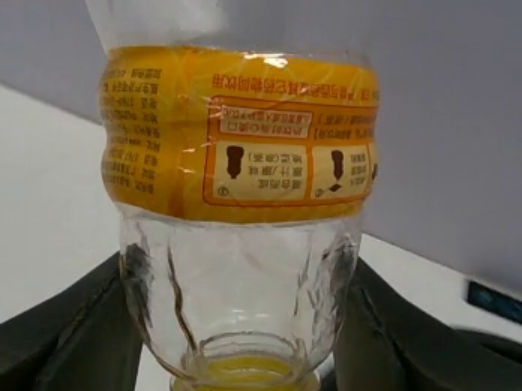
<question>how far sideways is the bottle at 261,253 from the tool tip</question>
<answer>Right 0.6 centimeters</answer>
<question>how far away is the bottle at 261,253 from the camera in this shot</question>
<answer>10.8 centimeters</answer>
